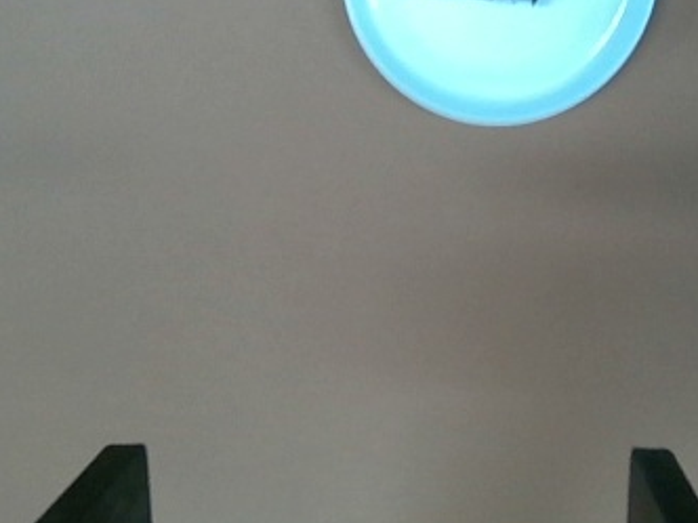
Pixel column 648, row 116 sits 49cm from the camera.
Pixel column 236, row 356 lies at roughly 61cm from the camera.
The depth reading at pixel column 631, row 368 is 56cm.
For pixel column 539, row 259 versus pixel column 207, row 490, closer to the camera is pixel column 539, row 259.
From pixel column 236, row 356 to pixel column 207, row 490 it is 12cm.
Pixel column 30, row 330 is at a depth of 63cm.
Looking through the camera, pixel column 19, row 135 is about 57cm away.
